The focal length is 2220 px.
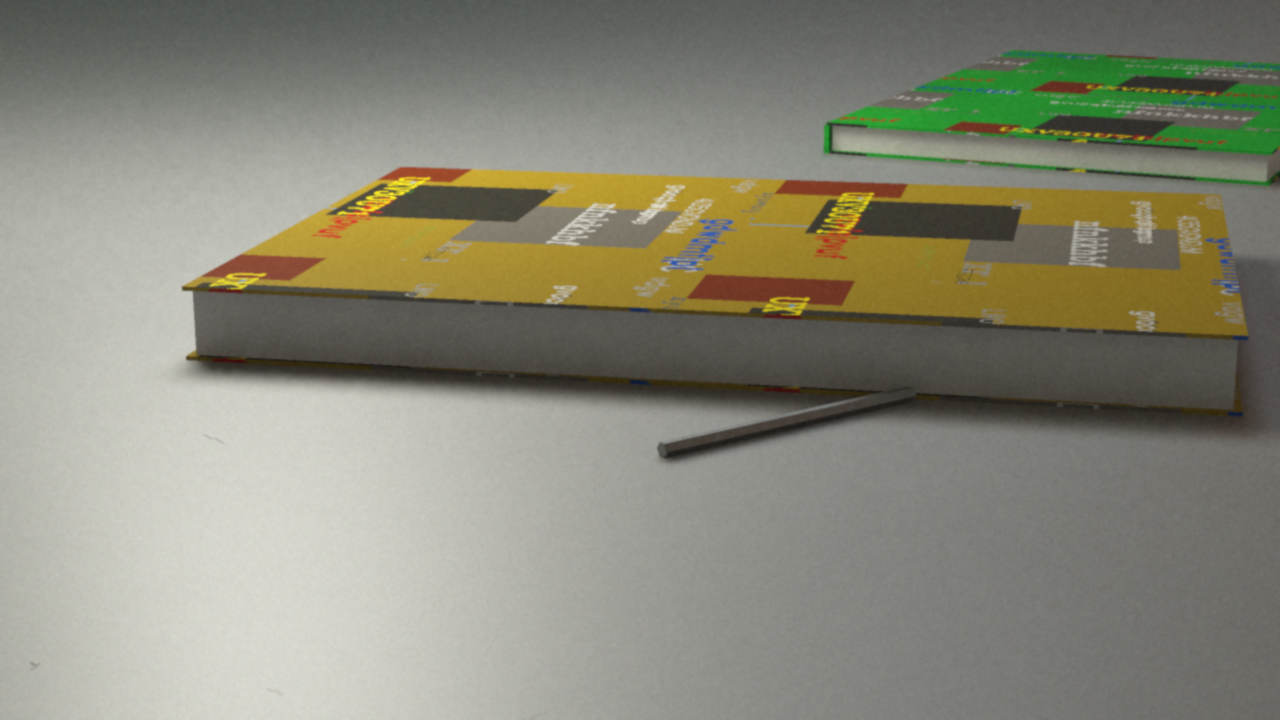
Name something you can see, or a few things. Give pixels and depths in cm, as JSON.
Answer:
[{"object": "book", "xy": [750, 288], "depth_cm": 51.5}]

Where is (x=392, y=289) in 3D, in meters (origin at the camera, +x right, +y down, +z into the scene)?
(-0.057, -0.016, 0.516)

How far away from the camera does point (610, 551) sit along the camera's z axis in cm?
39.5

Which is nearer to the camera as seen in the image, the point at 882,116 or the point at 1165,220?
the point at 1165,220

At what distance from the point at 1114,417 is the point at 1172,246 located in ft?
0.32

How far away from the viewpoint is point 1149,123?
792 millimetres

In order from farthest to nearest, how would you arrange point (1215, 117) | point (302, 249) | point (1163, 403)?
point (1215, 117), point (302, 249), point (1163, 403)

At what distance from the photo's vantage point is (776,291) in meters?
0.51

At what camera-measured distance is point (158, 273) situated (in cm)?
61.5

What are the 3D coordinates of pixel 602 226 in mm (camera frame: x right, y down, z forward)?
(-10, -35, 586)

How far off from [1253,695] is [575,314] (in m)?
0.21

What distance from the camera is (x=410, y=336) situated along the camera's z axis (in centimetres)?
51.2

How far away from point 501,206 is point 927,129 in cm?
22.2

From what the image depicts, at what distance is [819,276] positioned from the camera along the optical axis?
527mm

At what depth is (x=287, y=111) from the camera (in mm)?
905

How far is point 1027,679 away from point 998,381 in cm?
15.4

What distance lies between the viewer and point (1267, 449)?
0.45m

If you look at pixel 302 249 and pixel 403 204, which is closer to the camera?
pixel 302 249
